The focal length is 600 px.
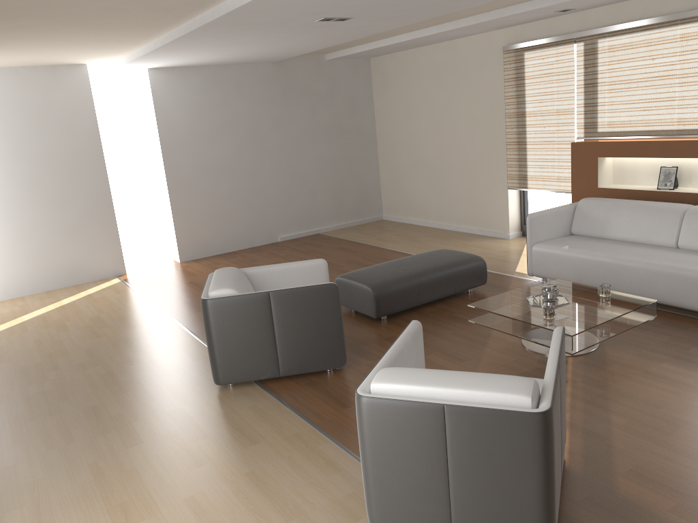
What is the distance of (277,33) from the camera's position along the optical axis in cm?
557

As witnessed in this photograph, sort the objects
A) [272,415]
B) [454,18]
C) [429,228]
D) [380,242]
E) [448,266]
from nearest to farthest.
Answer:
[272,415], [448,266], [454,18], [380,242], [429,228]

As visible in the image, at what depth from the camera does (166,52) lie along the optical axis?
6151 millimetres

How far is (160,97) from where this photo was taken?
7.67 metres

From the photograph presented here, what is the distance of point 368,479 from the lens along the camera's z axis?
8.05ft

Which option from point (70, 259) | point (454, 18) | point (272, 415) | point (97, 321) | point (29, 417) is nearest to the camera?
point (272, 415)

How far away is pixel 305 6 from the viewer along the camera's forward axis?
437 centimetres

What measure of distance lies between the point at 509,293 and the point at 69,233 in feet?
17.7

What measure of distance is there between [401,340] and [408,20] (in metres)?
3.79

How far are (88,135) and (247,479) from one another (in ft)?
18.5

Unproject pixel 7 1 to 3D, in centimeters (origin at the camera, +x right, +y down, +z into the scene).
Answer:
(-208, -158, 367)

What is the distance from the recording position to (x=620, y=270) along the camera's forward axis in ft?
16.2

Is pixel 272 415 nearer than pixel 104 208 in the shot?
Yes

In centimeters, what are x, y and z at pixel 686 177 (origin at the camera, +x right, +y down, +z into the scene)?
(322, -80, 577)

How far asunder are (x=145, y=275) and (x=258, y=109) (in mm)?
2751

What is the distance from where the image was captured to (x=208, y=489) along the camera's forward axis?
9.82 ft

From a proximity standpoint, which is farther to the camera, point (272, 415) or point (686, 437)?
point (272, 415)

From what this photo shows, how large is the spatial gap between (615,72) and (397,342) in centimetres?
452

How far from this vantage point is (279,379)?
4.17 meters

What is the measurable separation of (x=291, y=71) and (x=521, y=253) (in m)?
4.18

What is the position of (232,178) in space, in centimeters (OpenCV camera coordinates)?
(-161, -114, 835)

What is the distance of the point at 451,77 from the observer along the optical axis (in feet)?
25.9

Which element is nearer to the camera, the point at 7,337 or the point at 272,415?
the point at 272,415
